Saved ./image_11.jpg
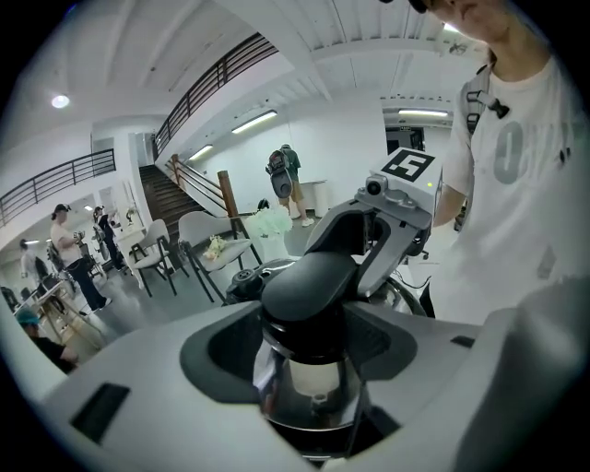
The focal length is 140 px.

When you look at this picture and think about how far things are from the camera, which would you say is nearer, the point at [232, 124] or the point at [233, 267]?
point at [233, 267]
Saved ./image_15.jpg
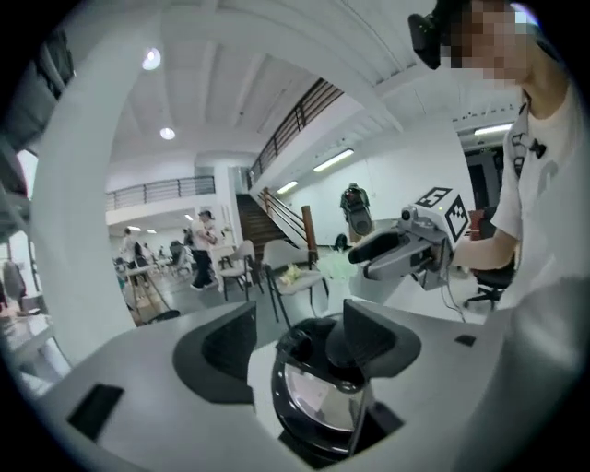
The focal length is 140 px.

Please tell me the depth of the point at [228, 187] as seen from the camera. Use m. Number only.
2.15
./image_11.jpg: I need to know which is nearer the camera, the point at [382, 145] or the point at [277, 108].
point at [382, 145]
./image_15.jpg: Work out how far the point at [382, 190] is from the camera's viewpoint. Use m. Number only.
2.69
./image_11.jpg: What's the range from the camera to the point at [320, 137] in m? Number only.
2.56
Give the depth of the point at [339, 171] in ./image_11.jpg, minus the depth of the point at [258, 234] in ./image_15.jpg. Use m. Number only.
-0.95
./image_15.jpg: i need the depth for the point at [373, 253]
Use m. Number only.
0.23
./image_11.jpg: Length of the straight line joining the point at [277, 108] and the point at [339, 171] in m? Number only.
2.07
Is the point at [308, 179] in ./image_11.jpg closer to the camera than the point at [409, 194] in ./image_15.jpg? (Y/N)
N.
